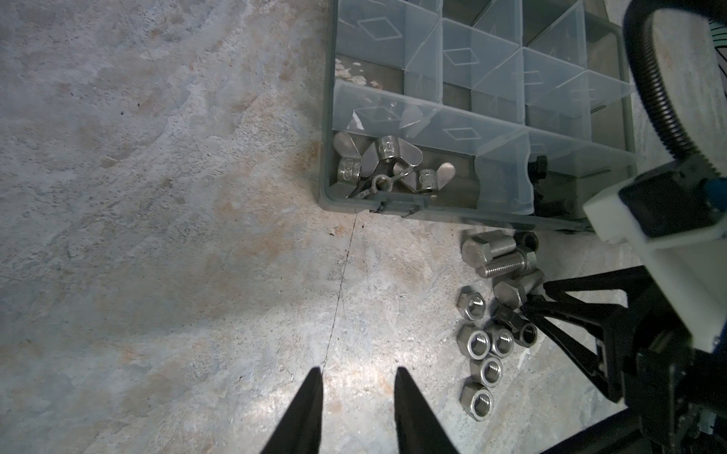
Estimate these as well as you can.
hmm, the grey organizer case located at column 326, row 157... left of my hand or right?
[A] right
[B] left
[B]
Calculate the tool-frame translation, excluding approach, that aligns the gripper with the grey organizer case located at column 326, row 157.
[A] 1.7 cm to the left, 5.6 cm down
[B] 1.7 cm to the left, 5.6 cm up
[B]
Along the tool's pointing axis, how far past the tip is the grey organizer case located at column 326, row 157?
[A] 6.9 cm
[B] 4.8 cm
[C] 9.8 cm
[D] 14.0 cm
[C]
